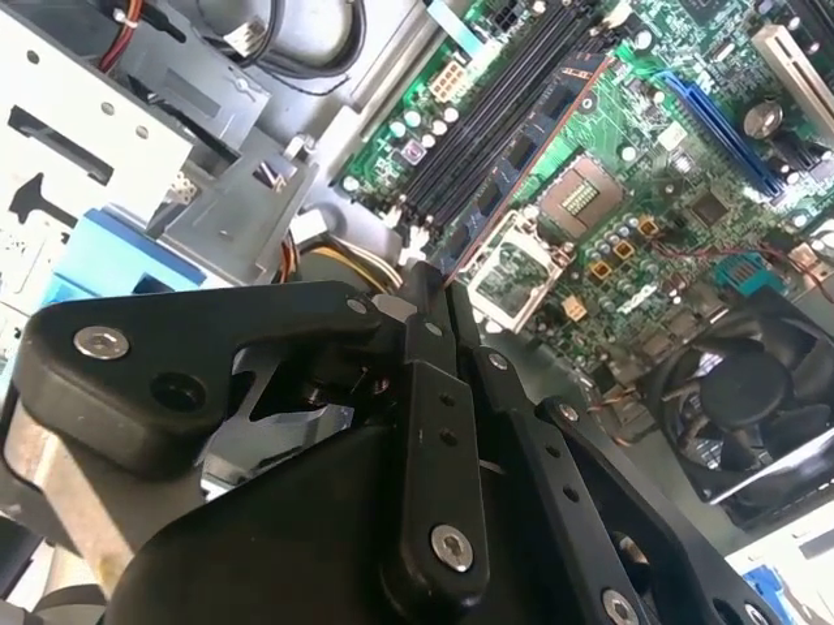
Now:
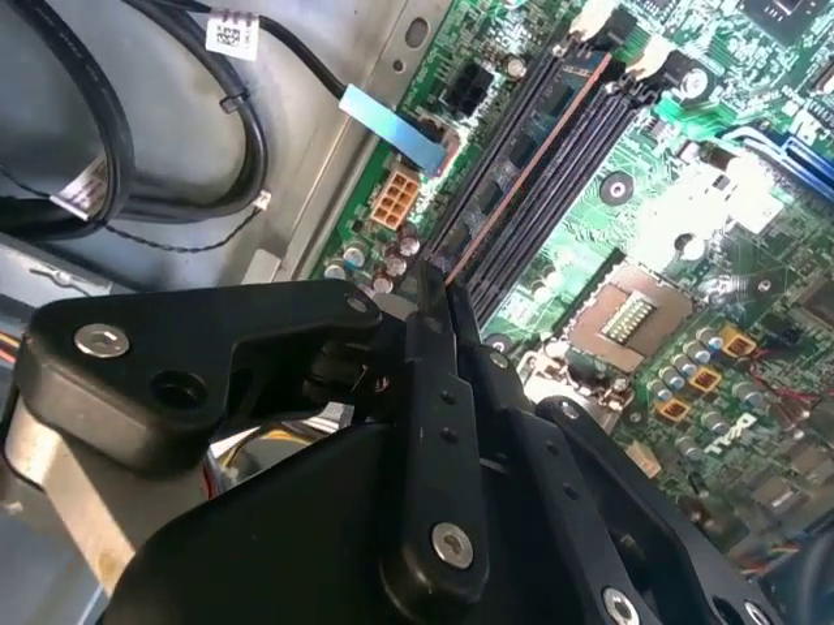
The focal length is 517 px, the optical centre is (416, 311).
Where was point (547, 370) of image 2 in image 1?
[523, 226]
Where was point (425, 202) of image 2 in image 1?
[464, 90]
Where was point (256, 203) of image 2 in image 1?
[348, 73]
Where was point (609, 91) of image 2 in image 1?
[591, 34]
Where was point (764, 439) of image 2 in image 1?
[656, 307]
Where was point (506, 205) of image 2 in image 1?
[515, 101]
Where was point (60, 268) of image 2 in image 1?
[242, 78]
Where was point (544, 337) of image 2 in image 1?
[523, 203]
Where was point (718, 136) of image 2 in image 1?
[651, 75]
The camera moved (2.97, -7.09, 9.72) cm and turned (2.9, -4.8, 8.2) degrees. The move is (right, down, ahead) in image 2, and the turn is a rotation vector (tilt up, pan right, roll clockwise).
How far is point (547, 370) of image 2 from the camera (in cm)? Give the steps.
In image 1: (523, 226)
Lens distortion: small
With the camera's turn undone = (523, 226) rotated by (-2.9, 4.8, -8.2) degrees = (556, 234)
Parallax in y = 234 - 370 = -136 px
Pixels from centre = 234 - 311 = -77 px
Depth = (focal length · move down - pixels from centre · move ahead) / parallax = (517 · (-7.09) - (-77) · 9.72) / (-136) = (-3665.53 - (-748.44)) / (-136) = -2917.09 / (-136) = 21.4 cm
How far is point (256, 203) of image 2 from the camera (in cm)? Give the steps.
In image 1: (348, 73)
Lens distortion: small
With the camera's turn undone = (348, 73) rotated by (-2.9, 4.8, -8.2) degrees = (362, 115)
Parallax in x = 362 - 256 = 106 px
Pixels from centre = 362 - 416 = -54 px
Depth = (focal length · move right - pixels from centre · move ahead) / parallax = (517 · 2.97 - (-54) · 9.72) / 106 = (1535.49 - (-524.88)) / 106 = 2060.37 / 106 = 19.4 cm
